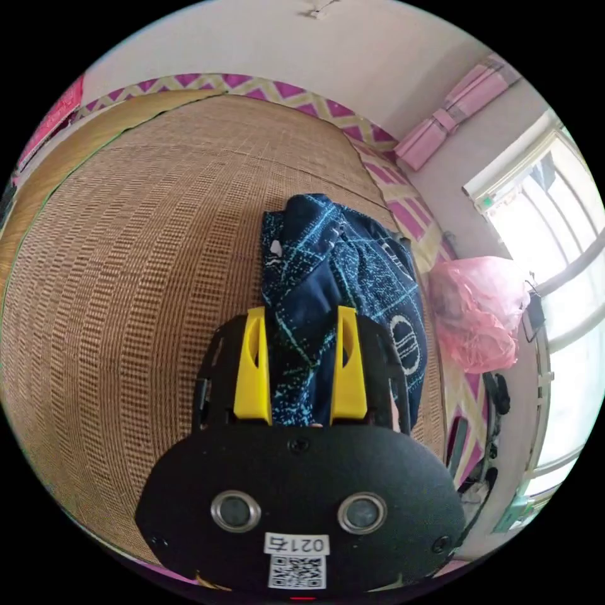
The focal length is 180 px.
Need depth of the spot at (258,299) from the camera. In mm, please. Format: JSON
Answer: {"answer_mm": 296}
